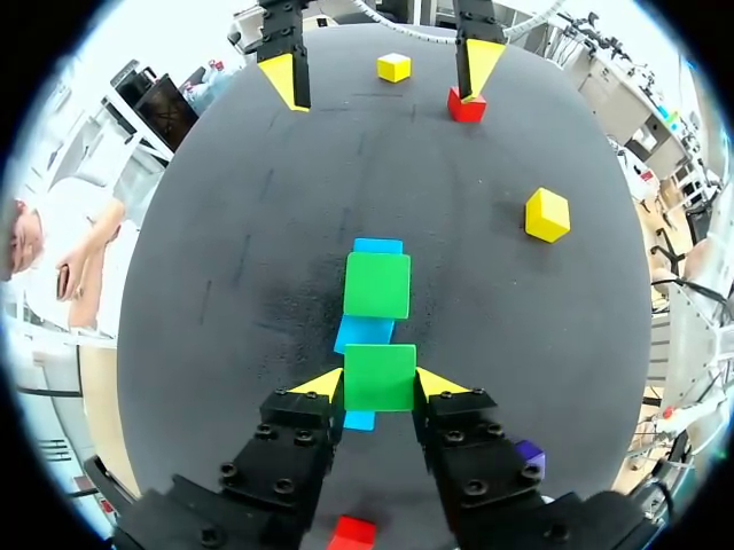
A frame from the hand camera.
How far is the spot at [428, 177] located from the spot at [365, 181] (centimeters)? 5.4 cm.
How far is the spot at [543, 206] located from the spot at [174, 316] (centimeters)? 33.9 cm.
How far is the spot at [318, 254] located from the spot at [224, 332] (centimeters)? 10.4 cm.
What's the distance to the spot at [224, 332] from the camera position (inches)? 6.6 in.
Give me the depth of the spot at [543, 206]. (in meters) 0.149 m.
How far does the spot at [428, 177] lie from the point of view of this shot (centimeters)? 19.1 cm.
